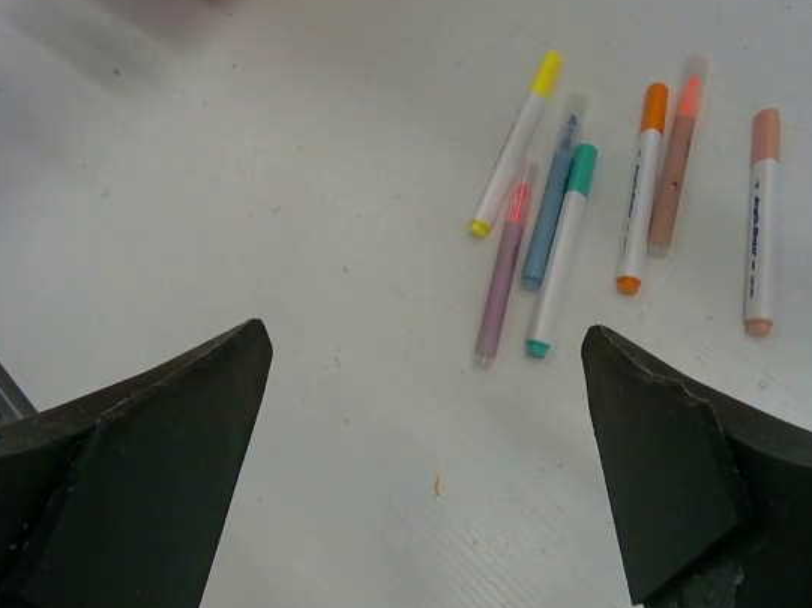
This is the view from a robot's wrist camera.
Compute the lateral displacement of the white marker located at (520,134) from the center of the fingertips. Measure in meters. Should be 0.047 meters right.
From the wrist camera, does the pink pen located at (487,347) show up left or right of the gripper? That's right.
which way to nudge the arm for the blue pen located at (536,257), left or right Right!
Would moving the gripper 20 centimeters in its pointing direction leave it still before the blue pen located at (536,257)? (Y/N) N.
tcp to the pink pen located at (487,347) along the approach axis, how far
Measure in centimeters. Approx. 8.8 centimeters.
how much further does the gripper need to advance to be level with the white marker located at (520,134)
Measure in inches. 8.1 inches in the pointing direction.
